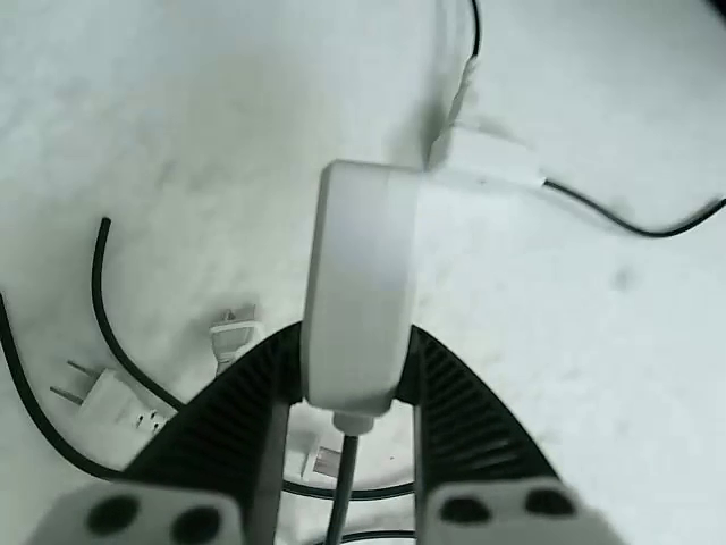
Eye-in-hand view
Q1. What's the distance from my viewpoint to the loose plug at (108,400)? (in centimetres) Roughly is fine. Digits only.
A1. 23

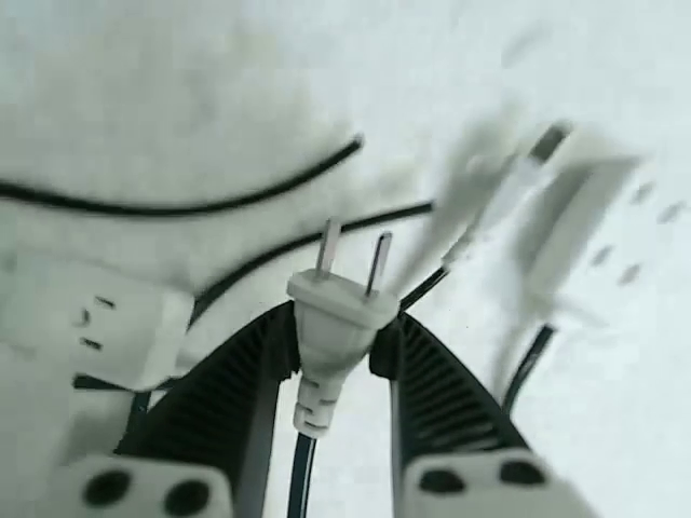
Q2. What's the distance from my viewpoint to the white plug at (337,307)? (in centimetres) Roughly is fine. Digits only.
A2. 12

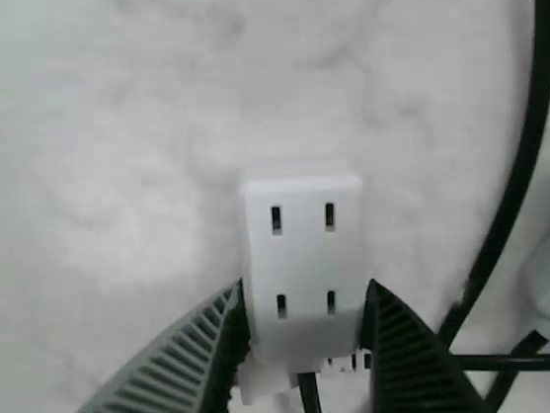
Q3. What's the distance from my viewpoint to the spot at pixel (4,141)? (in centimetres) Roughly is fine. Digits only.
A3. 9

